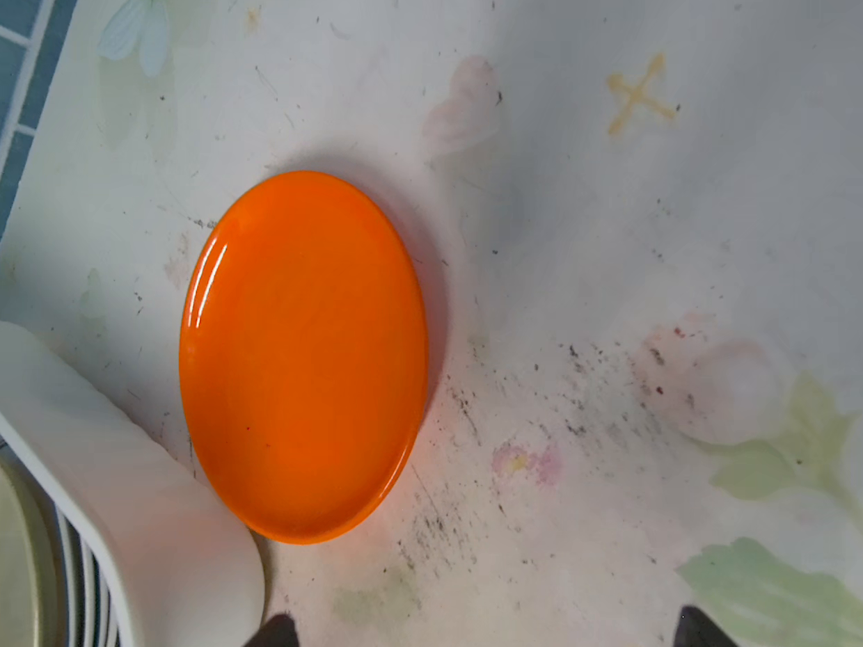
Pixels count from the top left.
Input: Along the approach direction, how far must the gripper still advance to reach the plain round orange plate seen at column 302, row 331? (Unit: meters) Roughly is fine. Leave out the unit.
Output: 0.14
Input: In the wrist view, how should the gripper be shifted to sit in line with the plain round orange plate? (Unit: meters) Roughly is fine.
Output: left 0.08, up 0.00
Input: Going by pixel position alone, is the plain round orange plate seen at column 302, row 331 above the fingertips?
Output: yes
